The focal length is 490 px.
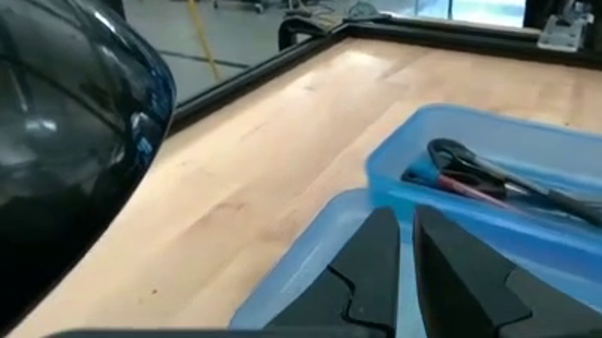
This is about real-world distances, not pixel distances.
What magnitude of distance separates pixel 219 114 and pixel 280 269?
0.268 metres

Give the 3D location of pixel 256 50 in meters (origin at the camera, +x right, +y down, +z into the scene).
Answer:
(-0.292, -0.804, 3.272)

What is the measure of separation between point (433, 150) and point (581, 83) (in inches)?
11.43

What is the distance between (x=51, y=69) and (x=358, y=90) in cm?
46.9

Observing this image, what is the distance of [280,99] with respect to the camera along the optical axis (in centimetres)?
54.4

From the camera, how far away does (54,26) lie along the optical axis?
0.112 meters

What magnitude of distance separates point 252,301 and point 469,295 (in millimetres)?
221

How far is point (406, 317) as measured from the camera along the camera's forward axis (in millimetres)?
267

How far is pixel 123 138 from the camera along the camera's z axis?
11.3cm

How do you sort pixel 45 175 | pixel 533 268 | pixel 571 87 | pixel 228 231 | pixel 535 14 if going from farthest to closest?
pixel 535 14
pixel 571 87
pixel 228 231
pixel 533 268
pixel 45 175

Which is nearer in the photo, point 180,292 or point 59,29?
point 59,29

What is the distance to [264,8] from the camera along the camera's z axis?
4.119m

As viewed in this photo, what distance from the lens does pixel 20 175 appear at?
94 mm

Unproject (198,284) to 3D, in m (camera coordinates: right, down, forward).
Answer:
(-0.061, 0.069, 0.305)

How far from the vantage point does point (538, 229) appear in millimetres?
274

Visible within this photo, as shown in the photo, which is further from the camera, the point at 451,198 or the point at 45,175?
the point at 451,198

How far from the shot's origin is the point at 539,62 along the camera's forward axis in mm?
616

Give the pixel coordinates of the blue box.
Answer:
(551,214)
